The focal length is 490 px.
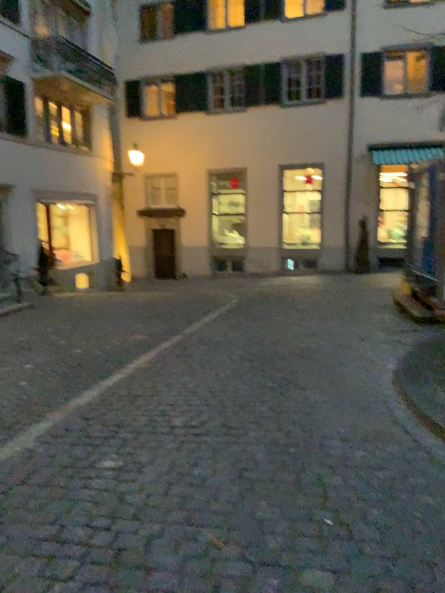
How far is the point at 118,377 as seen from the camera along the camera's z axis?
4.92m

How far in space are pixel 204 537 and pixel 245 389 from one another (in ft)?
7.15

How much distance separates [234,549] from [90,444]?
4.89ft

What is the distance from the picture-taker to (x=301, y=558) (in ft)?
6.88

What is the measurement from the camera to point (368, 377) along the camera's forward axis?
14.8ft

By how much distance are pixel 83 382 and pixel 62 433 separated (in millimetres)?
1302

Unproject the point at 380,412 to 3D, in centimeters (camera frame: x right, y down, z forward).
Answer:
(119, 92, 370)

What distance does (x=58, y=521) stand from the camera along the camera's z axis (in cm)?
242

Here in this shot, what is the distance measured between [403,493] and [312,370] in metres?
2.24

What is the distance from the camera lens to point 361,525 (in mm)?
2322

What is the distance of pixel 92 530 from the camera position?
2.33m

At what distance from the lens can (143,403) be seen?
413cm

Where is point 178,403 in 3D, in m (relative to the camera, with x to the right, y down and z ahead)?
(-0.36, 0.94, 4.10)

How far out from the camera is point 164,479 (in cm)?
281

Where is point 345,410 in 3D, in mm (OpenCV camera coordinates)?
(950, 922, 3789)

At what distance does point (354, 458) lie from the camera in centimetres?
300

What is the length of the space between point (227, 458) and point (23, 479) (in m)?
1.20
